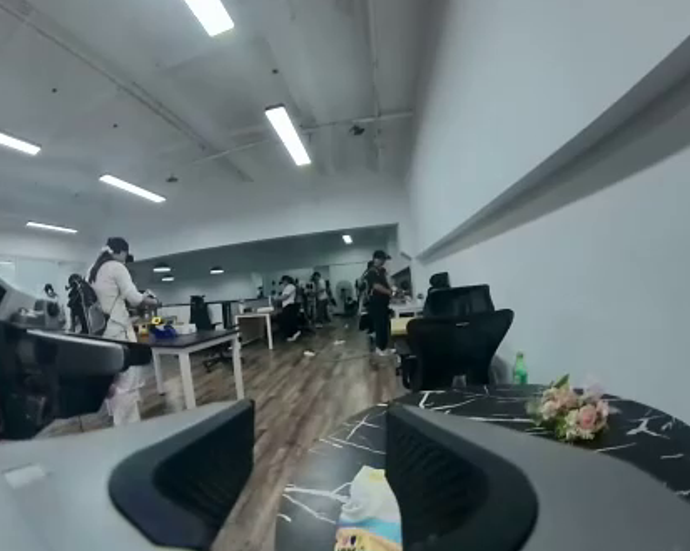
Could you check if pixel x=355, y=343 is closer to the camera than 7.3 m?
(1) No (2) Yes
(2)
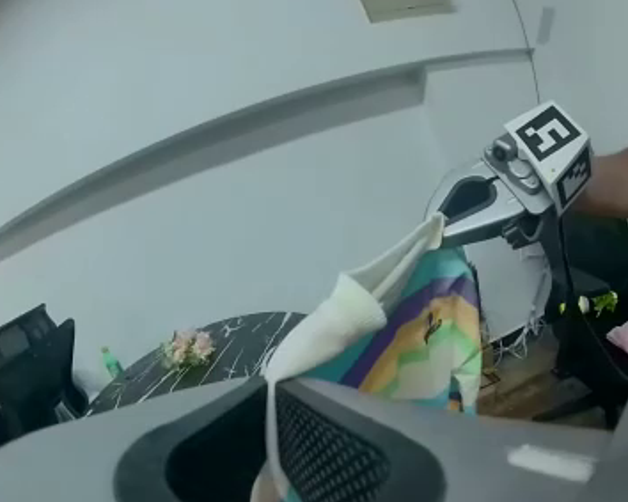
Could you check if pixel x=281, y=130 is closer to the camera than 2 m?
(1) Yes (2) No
(1)
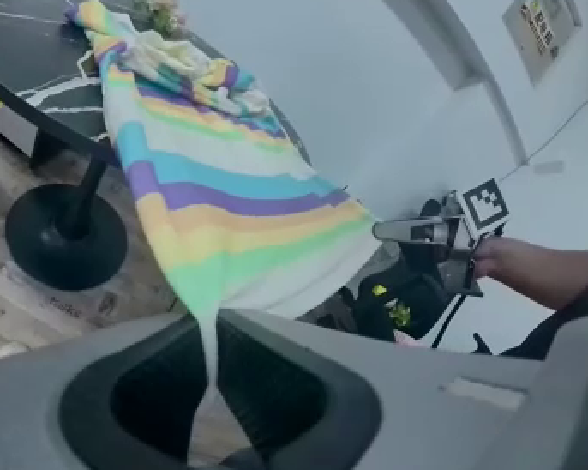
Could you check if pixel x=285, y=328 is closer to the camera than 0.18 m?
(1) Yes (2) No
(1)
